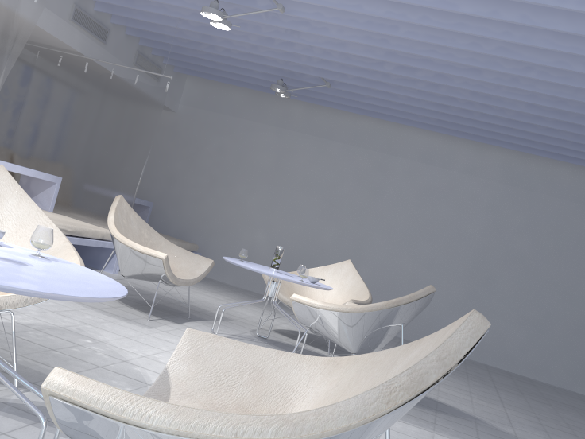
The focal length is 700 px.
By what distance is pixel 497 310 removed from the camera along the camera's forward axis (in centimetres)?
840

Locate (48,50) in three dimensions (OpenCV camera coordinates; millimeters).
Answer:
(-2578, -1786, 7419)

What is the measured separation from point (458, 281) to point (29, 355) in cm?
636

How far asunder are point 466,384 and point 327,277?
1508 millimetres

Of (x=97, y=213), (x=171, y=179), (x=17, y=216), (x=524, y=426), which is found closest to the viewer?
(x=17, y=216)

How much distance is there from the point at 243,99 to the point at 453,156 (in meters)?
2.80

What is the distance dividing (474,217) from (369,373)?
7110mm

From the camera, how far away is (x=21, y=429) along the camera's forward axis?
7.00 ft

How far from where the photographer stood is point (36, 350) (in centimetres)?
310

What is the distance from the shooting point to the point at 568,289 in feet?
27.1

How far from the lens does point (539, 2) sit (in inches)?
160

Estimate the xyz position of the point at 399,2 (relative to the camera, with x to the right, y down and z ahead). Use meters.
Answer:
(0.74, -1.50, 4.95)

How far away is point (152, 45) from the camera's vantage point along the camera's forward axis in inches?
316

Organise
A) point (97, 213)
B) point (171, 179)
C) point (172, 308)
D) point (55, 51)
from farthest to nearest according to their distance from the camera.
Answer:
point (171, 179) → point (55, 51) → point (97, 213) → point (172, 308)

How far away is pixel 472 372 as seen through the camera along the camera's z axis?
7130mm

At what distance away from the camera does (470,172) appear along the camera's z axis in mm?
8617

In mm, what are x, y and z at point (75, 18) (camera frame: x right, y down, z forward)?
(-2093, -1930, 6765)

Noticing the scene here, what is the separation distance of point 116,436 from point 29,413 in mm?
1265

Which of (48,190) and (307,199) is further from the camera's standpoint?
(307,199)

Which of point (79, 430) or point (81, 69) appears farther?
point (81, 69)

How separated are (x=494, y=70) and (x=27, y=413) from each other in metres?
4.38

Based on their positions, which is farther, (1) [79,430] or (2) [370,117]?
(2) [370,117]

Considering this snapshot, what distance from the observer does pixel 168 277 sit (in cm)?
477
